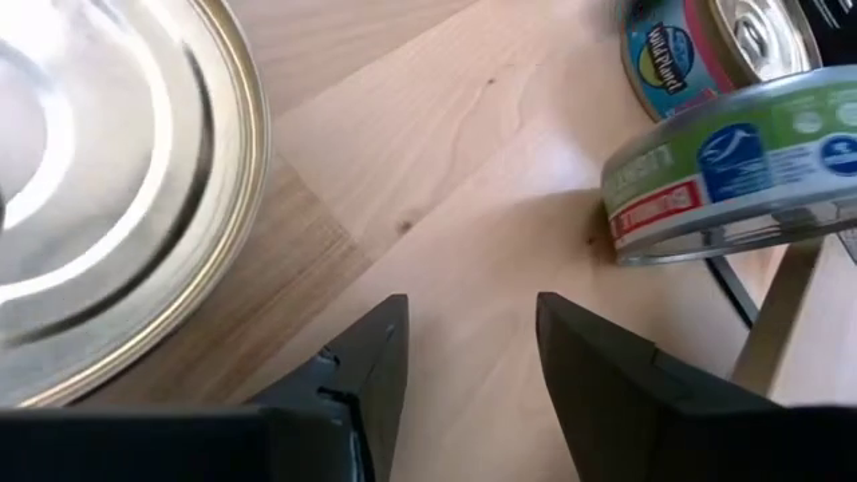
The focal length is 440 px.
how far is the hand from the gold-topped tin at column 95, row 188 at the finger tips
Around 87 millimeters to the gold-topped tin at column 95, row 188.
